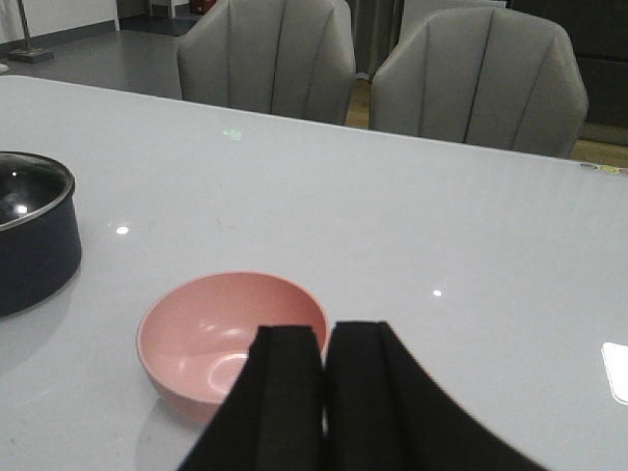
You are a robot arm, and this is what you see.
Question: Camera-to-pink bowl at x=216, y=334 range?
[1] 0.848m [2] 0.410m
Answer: 2

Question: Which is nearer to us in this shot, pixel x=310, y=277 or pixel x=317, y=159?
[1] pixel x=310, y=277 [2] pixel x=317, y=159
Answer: 1

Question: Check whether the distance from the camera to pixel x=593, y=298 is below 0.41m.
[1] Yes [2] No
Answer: 2

